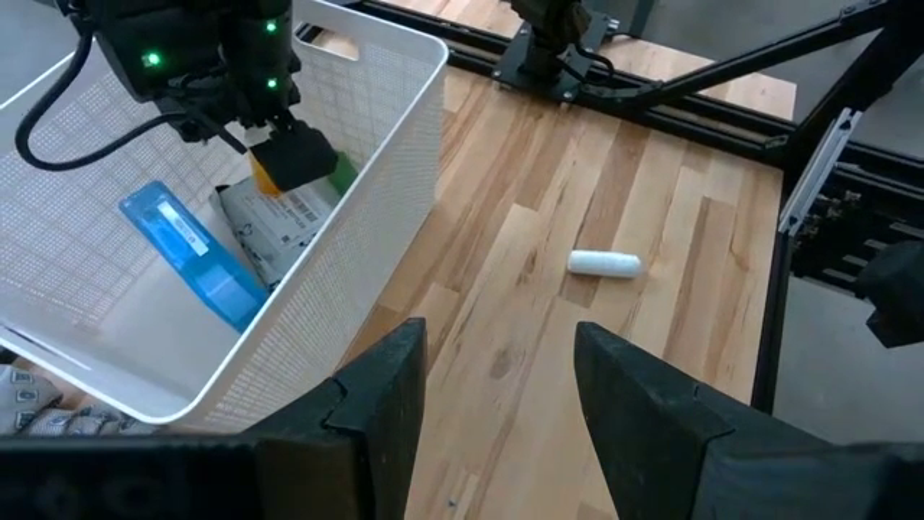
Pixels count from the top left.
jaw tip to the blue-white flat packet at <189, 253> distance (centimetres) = 37.4
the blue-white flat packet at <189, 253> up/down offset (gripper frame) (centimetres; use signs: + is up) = -7.1
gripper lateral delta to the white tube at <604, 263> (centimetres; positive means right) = 14.6
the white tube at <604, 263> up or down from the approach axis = down
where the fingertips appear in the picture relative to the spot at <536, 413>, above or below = above
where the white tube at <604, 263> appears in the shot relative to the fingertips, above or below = above
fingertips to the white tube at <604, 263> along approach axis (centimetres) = 40.6
